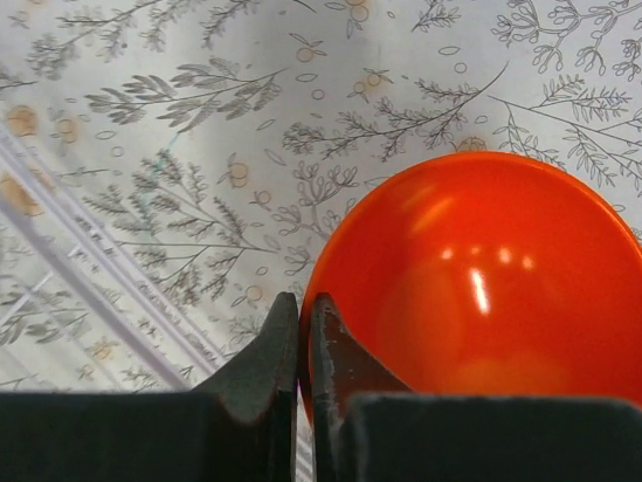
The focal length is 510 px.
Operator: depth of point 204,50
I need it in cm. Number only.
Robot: 27.6
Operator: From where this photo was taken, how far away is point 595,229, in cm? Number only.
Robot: 15.8
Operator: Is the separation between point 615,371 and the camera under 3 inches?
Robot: nope
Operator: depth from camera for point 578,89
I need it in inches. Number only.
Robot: 11.0
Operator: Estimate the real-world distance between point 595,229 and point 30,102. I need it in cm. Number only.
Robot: 28.5
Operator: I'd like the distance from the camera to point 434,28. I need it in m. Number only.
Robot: 0.276
